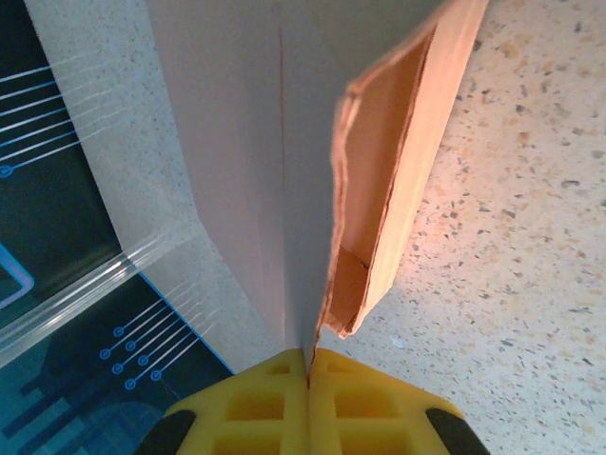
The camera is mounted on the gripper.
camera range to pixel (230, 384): 7.2 cm
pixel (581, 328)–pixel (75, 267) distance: 73.5 cm
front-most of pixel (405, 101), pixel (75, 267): pixel (405, 101)
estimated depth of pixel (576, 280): 12.6 cm
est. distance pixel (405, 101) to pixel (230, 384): 8.7 cm
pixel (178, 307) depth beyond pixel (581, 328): 50.6 cm
